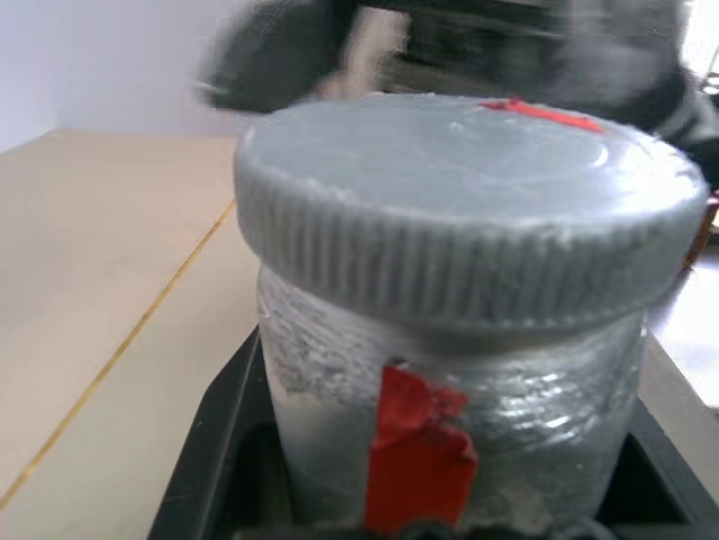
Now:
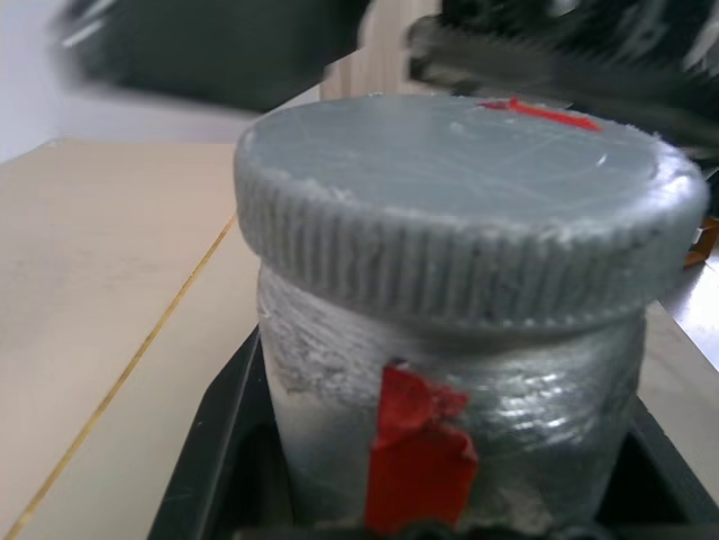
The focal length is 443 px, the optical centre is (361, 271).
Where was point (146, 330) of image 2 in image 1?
[141, 311]
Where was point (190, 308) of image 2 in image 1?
[183, 292]
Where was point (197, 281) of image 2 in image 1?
[191, 268]
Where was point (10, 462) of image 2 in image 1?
[10, 429]
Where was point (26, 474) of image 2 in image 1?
[25, 439]
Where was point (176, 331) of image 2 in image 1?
[170, 313]
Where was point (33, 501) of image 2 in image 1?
[31, 463]
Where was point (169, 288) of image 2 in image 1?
[163, 273]
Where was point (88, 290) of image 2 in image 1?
[85, 274]
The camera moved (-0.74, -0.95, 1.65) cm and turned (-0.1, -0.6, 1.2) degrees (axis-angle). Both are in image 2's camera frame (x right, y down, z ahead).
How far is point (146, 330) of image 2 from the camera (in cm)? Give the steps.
In image 1: (141, 311)
Lens distortion: small
Without the rotation = (141, 311) rotated by (0.1, 0.6, -1.2) degrees = (148, 315)
Parallax in y = 315 - 330 = -15 px
Pixels from centre = 315 - 271 = 44 px
Depth = (focal length * move down - pixels from centre * move ahead) / parallax = (443 * (-0.95) - 44 * 1.65) / (-15) = (-420.85 - 72.6) / (-15) = -493.45 / (-15) = 32.9 cm
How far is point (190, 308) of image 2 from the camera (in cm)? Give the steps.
In image 1: (183, 292)
Lens distortion: small
Without the rotation = (183, 292) rotated by (0.1, 0.6, -1.2) degrees = (189, 295)
Parallax in y = 295 - 308 = -13 px
Pixels from centre = 295 - 271 = 24 px
Depth = (focal length * move down - pixels from centre * move ahead) / parallax = (443 * (-0.95) - 24 * 1.65) / (-13) = (-420.85 - 39.6) / (-13) = -460.45 / (-13) = 35.4 cm
